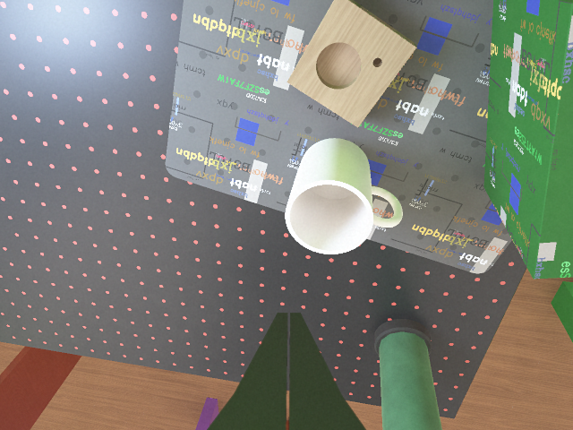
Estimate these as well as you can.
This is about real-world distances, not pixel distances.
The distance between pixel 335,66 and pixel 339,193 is 0.164 metres.
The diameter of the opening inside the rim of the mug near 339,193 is 0.083 metres.
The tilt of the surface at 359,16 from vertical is 90°.
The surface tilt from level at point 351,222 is 90°.
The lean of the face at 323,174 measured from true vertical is 0°.
